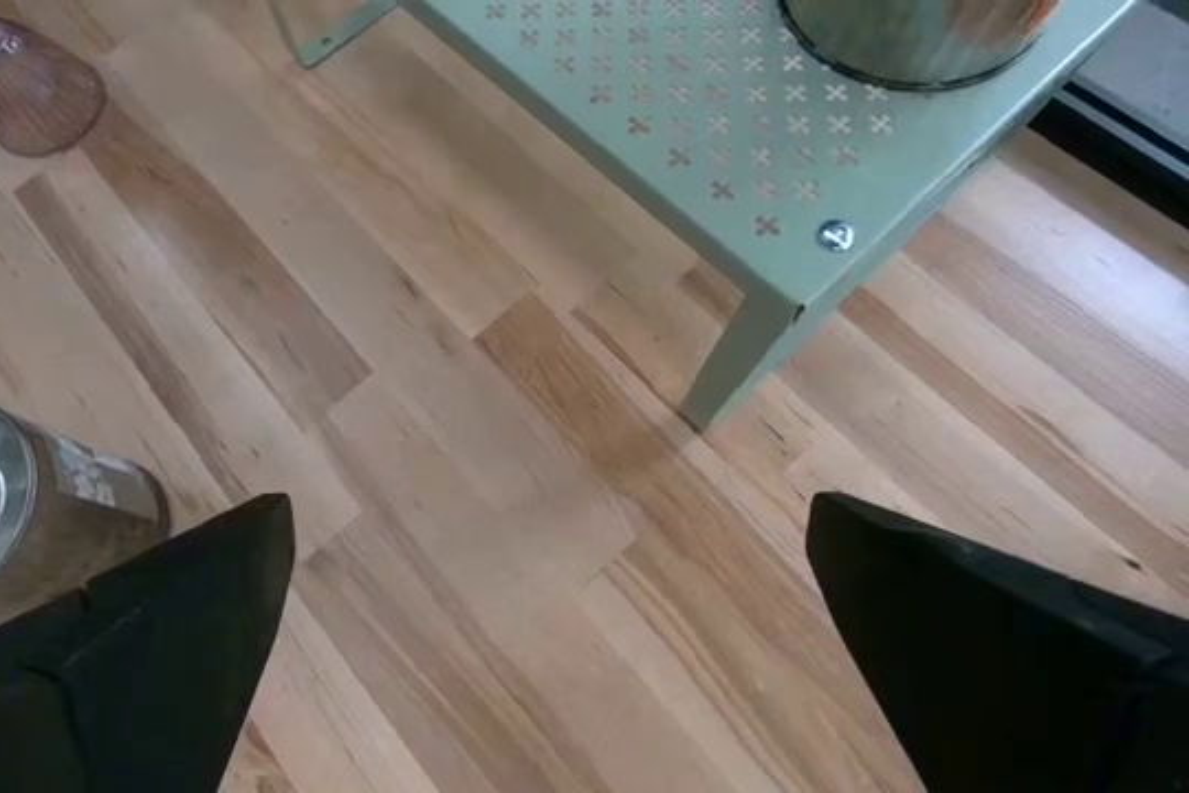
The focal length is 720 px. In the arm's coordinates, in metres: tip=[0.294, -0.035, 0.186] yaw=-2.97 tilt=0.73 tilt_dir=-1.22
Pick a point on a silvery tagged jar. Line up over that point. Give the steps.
Silvery tagged jar: pixel (16, 509)
Where the gripper would land: (601, 612)
Error right in the image ≈ -0.194 m
Error up in the image ≈ 0.028 m
Image right, in the arm's axes = (cos(yaw), sin(yaw)) = (cos(-2.97), sin(-2.97)) = (-0.985, -0.171)
Image up, in the arm's axes = (-sin(yaw), cos(yaw)) = (0.171, -0.985)
Move = error right × image right + error up × image up = -0.194 × (-0.985, -0.171) + 0.028 × (0.171, -0.985) = (0.196, 0.006) m
Target = tip + move = (0.294, -0.035) + (0.196, 0.006) = (0.490, -0.029) m
Length of the move = √(0.196² + 0.006²) = 0.196 m
Lined up before the move (within 0.02 m)? 0.196 ≥ 0.02, so no
